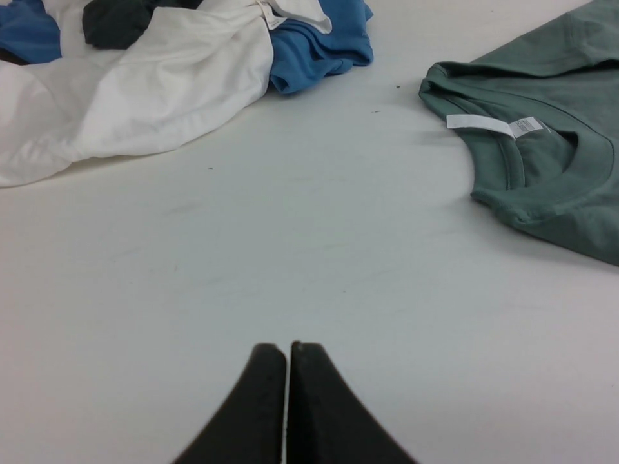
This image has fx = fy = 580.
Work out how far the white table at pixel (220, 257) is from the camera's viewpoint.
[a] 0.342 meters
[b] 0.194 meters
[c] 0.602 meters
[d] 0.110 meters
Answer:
[a]
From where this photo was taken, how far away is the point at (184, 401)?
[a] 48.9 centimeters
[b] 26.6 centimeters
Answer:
[b]
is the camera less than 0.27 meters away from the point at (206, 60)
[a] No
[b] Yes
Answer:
[a]
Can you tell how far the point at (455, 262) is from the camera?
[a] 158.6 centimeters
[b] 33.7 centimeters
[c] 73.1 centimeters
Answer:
[b]
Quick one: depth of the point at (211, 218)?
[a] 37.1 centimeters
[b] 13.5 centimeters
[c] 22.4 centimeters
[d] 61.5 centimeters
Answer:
[a]
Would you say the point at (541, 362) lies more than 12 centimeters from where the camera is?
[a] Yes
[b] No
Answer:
[a]
